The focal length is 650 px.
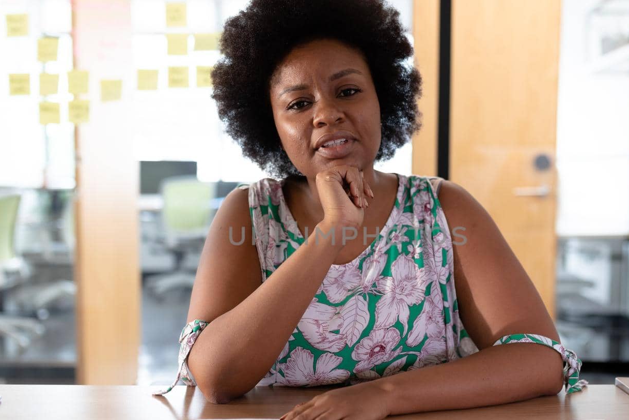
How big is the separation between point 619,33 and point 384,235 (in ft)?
6.09

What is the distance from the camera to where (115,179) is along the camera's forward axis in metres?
2.79

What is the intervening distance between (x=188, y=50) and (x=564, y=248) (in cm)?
175

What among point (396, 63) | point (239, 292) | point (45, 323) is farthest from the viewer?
point (45, 323)

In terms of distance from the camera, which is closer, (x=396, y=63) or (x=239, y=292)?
(x=239, y=292)

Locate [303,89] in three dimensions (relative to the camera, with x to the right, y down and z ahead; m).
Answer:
(-0.02, -0.23, 1.25)

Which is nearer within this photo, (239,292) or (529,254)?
(239,292)

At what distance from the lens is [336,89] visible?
125cm

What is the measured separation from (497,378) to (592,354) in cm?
205

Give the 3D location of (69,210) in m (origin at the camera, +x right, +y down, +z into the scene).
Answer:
(-1.04, 0.00, 2.84)

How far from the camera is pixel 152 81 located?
277cm

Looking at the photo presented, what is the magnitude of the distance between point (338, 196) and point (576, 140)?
178 cm

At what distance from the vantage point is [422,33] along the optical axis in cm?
259

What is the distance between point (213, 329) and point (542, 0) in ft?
6.83

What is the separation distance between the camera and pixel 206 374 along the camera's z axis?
100 cm

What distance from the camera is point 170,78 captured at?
109 inches

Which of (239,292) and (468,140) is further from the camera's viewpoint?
(468,140)

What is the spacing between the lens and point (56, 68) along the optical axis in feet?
9.16

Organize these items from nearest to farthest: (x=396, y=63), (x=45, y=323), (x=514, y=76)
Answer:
(x=396, y=63) < (x=514, y=76) < (x=45, y=323)

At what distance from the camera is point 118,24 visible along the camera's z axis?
274cm

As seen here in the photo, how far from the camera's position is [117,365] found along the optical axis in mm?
2876

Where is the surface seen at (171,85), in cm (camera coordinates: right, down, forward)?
(-60, -52, 277)

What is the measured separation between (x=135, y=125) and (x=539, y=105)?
1.67 metres
